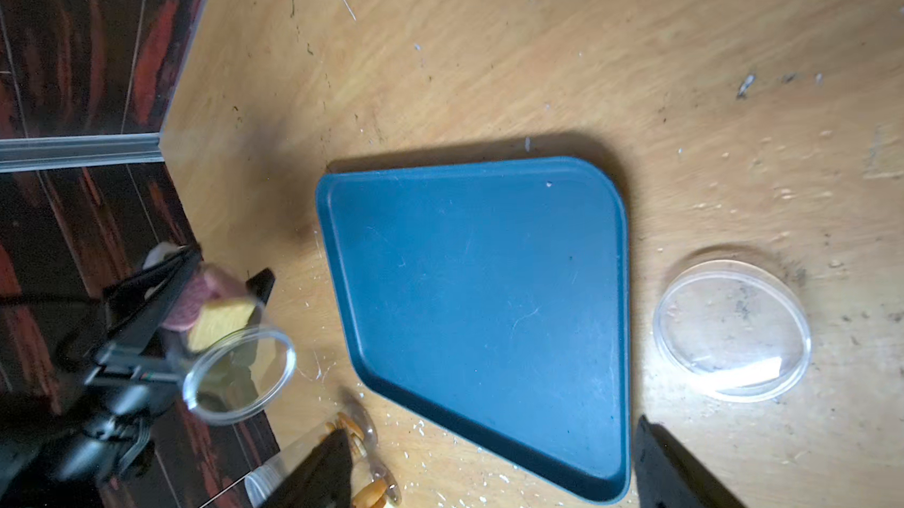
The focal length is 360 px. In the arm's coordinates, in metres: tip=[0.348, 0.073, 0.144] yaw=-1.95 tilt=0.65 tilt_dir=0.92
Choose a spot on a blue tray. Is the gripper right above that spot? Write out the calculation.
Blue tray: at (480, 255)
Spot straight below the gripper: (630, 285)
Offset right in the image ≈ -0.108 m
Offset up in the image ≈ -0.008 m (as if seen from straight overhead; perspective puts the point's pixel above the landing spot)
Image right, in the arm's axes = (cos(yaw), sin(yaw)) = (cos(-1.95), sin(-1.95)) = (-0.370, -0.929)
Image up, in the arm's axes = (-sin(yaw), cos(yaw)) = (0.929, -0.370)
Move = offset right × image right + offset up × image up = -0.108 × (-0.370, -0.929) + (-0.008) × (0.929, -0.370) = (0.033, 0.103) m
Goal = tip + move = (0.348, 0.073) + (0.033, 0.103) = (0.381, 0.176) m
Distance to move = √(0.033² + 0.103²) = 0.108 m
Lined up (within 0.02 m)? 0.108 ≥ 0.02, so no
